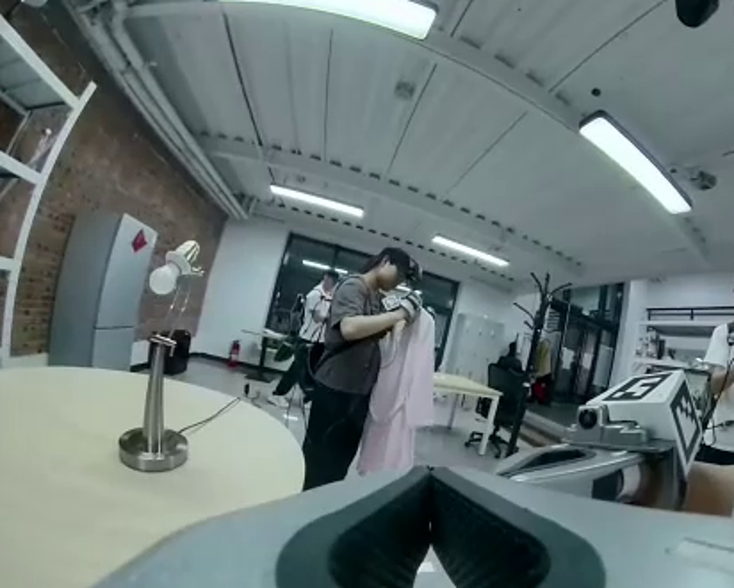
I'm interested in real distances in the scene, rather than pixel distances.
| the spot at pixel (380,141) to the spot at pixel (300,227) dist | 2.66 m. |
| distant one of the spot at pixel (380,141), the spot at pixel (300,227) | The spot at pixel (300,227). |
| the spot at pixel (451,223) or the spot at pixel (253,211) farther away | The spot at pixel (253,211). |
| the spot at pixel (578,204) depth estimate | 2.19 m. |
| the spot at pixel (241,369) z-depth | 4.15 m. |
